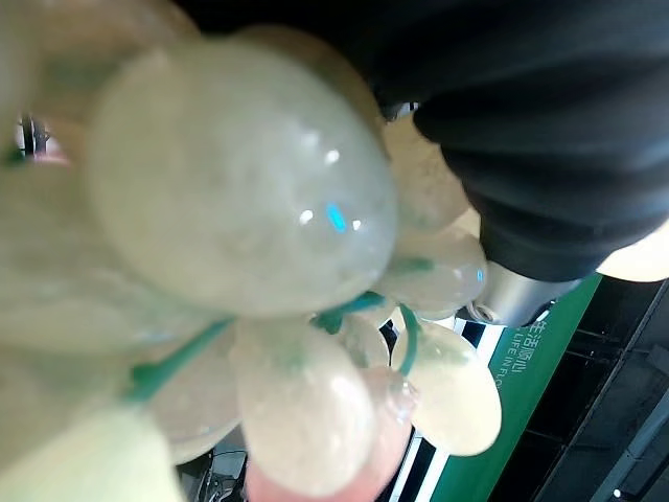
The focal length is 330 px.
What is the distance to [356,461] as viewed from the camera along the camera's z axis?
71 mm

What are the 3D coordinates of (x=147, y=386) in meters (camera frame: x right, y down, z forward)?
(-0.038, 0.023, 0.064)

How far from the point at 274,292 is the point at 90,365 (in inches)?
1.42

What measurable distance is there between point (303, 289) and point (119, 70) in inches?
1.94

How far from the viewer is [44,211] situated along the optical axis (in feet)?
0.185

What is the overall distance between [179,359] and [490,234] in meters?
0.073

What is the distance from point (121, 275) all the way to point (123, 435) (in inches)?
1.16

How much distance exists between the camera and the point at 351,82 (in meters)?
0.058

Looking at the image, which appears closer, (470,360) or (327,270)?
(327,270)

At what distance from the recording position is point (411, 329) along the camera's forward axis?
9.9 centimetres

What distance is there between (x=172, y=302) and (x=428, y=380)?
0.072 m

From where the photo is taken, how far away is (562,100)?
0.132 ft

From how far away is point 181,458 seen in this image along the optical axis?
7.2cm

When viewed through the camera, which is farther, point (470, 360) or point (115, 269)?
point (470, 360)

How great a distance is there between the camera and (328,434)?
0.226ft

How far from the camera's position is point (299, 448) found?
2.71 inches

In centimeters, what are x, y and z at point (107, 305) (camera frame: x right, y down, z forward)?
(-4.3, 0.7, 6.0)

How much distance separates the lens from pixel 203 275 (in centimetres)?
6.1

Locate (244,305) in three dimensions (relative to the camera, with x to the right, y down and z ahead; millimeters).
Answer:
(-20, 7, 65)

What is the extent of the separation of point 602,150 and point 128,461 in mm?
91
